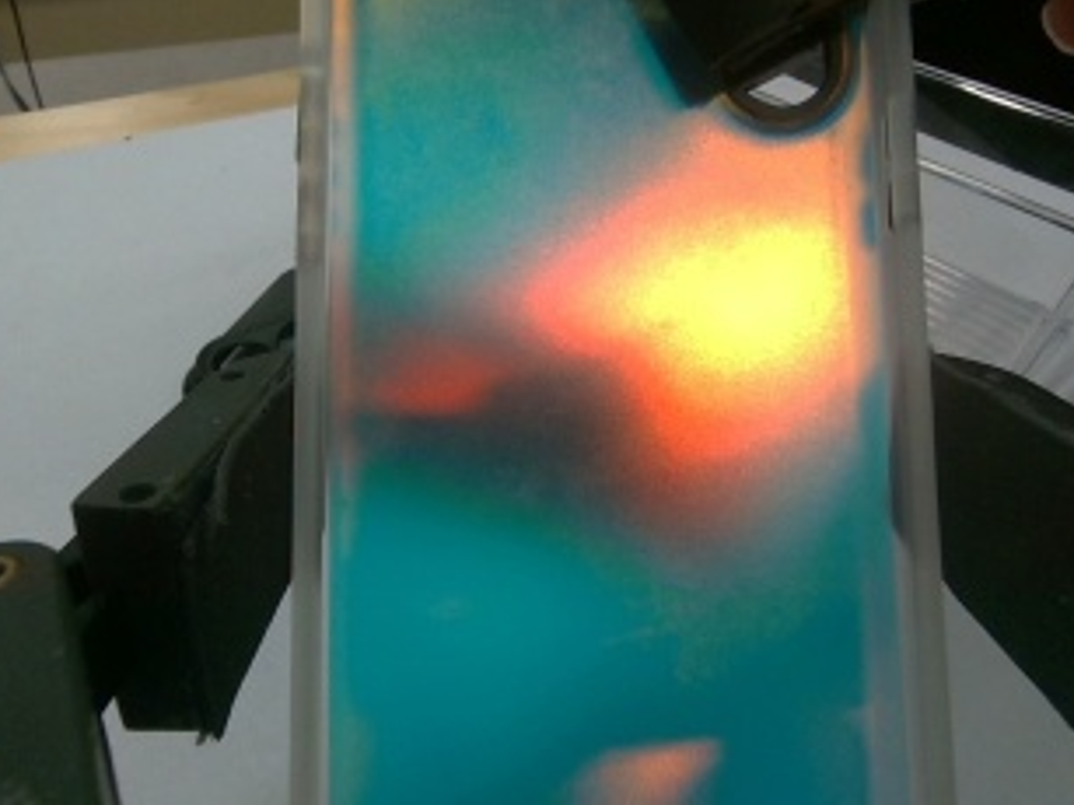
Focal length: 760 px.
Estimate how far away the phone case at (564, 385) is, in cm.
8.2
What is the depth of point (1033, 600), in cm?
7.8
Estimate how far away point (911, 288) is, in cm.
8.4
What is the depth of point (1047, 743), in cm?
17.5
